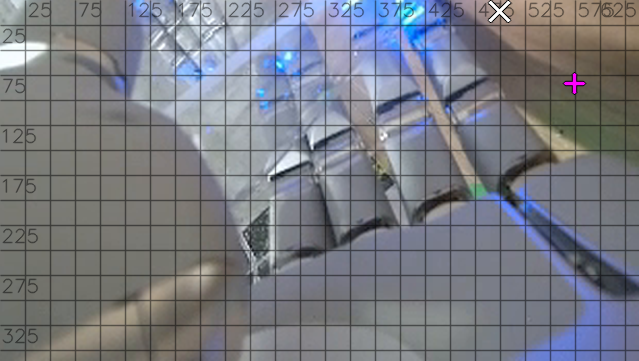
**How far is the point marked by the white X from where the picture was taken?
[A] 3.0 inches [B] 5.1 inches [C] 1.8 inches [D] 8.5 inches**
[B] 5.1 inches

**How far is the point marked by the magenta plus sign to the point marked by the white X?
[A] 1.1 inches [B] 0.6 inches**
[A] 1.1 inches

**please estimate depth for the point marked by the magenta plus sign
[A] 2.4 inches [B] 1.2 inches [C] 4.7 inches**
[C] 4.7 inches

